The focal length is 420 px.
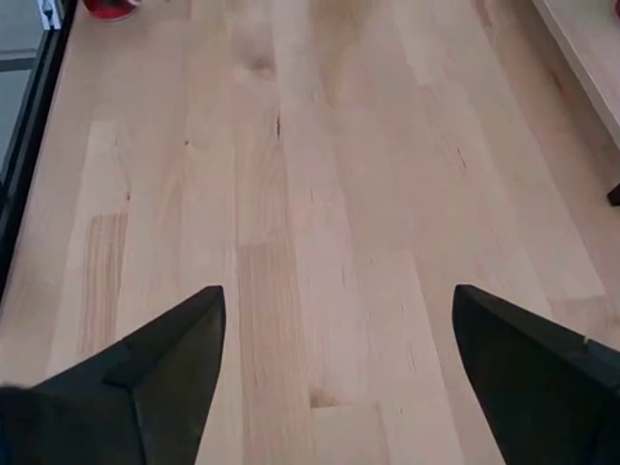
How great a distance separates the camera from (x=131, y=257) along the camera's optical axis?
34.1cm

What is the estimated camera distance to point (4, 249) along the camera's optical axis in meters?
0.34

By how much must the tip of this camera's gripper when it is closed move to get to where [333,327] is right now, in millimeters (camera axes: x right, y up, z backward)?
(9, -52, -203)

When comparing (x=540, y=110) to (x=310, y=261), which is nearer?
(x=310, y=261)

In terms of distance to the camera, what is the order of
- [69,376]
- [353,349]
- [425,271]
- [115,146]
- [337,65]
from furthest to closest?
[337,65] → [115,146] → [425,271] → [353,349] → [69,376]

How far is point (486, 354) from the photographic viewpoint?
0.09 metres

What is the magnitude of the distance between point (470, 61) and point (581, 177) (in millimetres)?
167

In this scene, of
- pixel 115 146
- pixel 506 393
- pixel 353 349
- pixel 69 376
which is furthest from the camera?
pixel 115 146

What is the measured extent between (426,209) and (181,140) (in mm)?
237

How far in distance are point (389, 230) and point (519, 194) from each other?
4.83 inches

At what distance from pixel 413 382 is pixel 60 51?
50.9 cm

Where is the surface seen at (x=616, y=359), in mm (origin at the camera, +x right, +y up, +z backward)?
(49, -20, -67)

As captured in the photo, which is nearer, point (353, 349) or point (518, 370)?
point (518, 370)

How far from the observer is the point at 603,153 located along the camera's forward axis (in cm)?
38.8

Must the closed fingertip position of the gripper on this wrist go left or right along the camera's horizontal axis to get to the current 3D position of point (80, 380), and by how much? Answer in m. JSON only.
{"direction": "left", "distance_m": 0.041}

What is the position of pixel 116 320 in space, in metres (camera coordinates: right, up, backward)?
(-0.147, -0.068, -0.316)

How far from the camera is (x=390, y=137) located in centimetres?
39.9

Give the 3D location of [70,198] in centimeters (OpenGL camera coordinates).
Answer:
(-21.5, 3.1, -36.9)

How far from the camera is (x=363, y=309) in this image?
31.9 centimetres

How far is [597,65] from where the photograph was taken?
0.38m

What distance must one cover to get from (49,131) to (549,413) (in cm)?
46.9

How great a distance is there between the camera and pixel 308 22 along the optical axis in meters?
0.48

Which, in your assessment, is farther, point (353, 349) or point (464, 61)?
point (464, 61)

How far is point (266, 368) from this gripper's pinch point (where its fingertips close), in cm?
20.9

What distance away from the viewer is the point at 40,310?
1.051ft

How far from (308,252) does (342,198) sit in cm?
6.0

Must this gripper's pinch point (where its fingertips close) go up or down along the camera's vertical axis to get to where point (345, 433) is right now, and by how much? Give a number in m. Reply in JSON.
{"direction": "down", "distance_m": 0.116}
